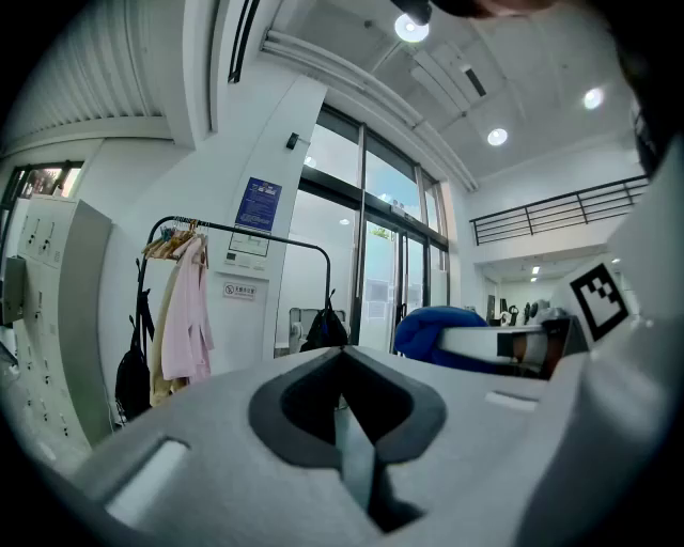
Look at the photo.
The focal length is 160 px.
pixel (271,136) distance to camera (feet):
4.2
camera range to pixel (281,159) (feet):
4.4
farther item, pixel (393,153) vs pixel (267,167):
pixel (393,153)
